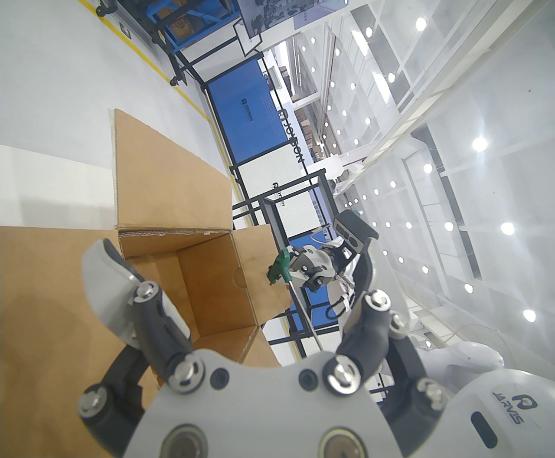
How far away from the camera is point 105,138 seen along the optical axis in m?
1.161

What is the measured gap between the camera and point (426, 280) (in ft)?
16.877

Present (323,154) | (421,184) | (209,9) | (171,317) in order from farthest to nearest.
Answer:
(323,154), (421,184), (209,9), (171,317)

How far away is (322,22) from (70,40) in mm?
3439

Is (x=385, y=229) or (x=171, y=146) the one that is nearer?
(x=171, y=146)

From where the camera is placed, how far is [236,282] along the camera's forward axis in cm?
45.6

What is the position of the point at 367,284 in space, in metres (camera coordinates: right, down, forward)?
(0.046, 0.023, 0.092)

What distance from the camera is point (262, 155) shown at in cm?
315.0

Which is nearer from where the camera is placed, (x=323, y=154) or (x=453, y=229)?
(x=453, y=229)

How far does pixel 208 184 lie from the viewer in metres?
0.360

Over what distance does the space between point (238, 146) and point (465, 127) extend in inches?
156.60

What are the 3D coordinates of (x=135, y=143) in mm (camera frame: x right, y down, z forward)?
(-132, -91, 206)

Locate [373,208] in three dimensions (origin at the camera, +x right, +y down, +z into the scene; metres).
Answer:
(3.177, -0.698, 6.004)

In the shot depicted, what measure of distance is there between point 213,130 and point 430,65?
3730 millimetres

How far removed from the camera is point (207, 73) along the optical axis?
10.257 ft

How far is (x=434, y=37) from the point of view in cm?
287.0

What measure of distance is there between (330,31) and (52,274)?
5765 mm

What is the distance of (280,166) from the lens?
10.203 feet

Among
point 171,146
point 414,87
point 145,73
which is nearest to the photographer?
point 171,146

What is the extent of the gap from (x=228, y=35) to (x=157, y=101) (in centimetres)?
163.9

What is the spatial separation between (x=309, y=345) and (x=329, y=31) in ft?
19.101

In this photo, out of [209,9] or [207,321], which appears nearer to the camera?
[207,321]

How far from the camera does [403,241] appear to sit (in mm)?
5414
